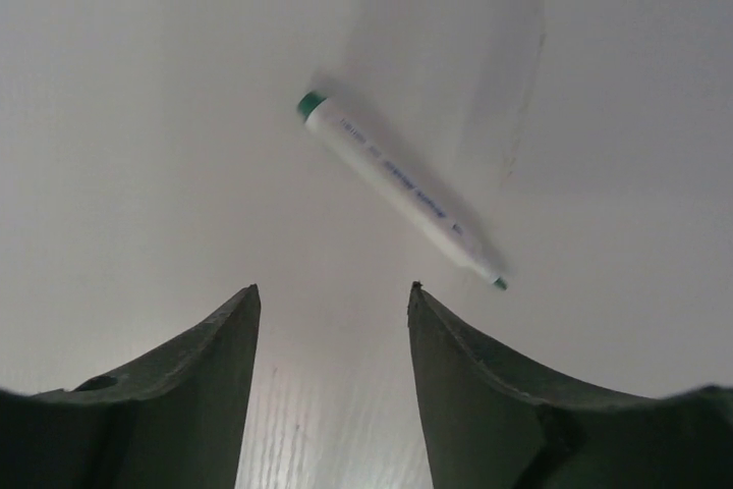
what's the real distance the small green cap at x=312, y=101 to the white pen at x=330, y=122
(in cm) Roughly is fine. That's roughly 1 cm.
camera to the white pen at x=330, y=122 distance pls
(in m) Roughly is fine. It's about 0.18 m away.
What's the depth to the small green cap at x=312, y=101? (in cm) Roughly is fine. Looks like 18 cm.
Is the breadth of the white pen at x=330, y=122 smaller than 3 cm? yep
